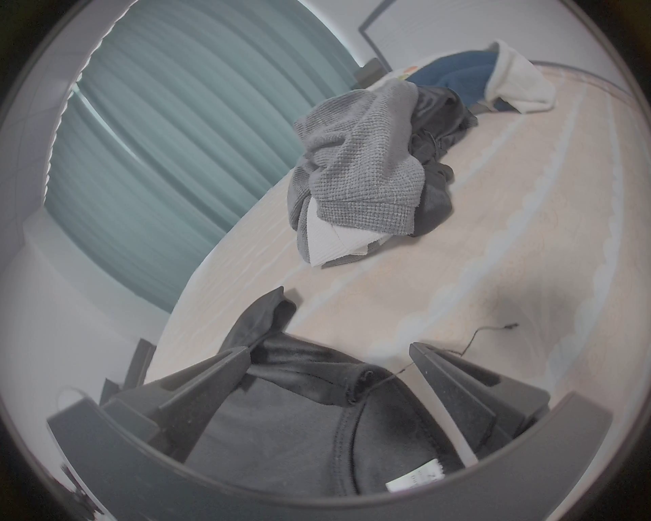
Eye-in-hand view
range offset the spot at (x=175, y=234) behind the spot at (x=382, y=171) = 120.0 centimetres
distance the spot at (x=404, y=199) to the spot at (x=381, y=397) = 12.7 centimetres
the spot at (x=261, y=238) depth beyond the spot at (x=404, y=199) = 31.6 centimetres
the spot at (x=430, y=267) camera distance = 12.2 centimetres
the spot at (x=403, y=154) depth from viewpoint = 13.5 centimetres
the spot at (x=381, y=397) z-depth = 8.1 centimetres
